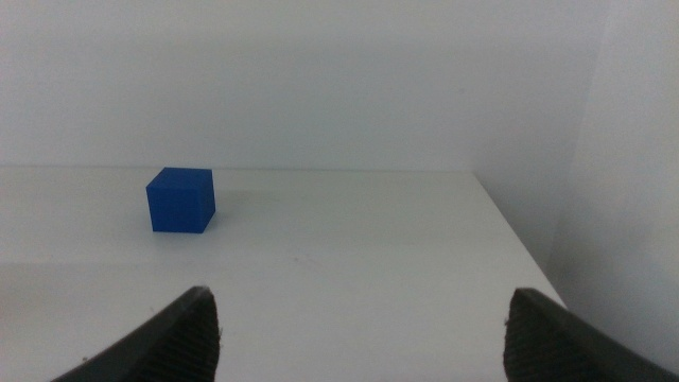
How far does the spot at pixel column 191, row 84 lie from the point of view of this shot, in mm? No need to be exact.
613

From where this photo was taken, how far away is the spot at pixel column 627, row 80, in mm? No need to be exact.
549

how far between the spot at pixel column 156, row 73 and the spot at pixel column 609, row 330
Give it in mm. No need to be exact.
639

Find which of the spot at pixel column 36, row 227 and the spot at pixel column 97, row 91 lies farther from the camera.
spot at pixel column 97, row 91

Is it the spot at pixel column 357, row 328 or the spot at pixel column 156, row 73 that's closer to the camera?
spot at pixel column 357, row 328

